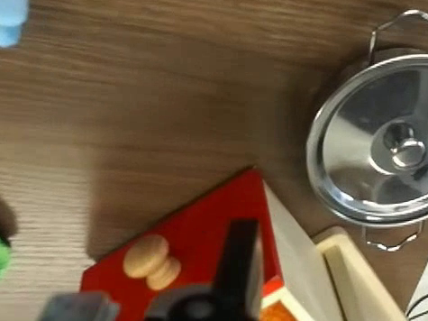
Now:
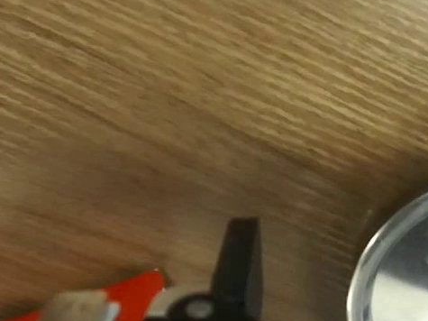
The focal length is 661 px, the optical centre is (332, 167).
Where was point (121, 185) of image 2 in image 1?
[217, 118]
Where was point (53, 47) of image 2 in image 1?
[148, 38]
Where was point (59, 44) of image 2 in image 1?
[152, 35]
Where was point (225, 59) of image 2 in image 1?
[271, 15]
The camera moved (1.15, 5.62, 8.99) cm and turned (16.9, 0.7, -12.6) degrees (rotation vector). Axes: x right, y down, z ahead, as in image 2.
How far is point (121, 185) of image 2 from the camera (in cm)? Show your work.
In image 1: (217, 118)
Lens distortion: small
With the camera's turn undone = (217, 118) rotated by (-16.9, -0.7, 12.6) degrees = (199, 288)
Disparity in y = 288 − 185 = 103 px
Pixels from centre = 288 − 167 = 121 px
Depth = (focal length × move down − pixels from centre × move ahead) / disparity = (661 × 5.62 − 121 × 8.99) / 103 = (3714.82 − 1087.79) / 103 = 2627.03 / 103 = 25.5 cm
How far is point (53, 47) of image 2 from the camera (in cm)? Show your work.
In image 1: (148, 38)
Lens distortion: small
With the camera's turn undone = (148, 38) rotated by (-16.9, -0.7, 12.6) degrees = (154, 196)
Disparity in y = 196 − 47 = 149 px
Pixels from centre = 196 − 167 = 29 px
Depth = (focal length × move down − pixels from centre × move ahead) / disparity = (661 × 5.62 − 29 × 8.99) / 149 = (3714.82 − 260.71) / 149 = 3454.11 / 149 = 23.2 cm
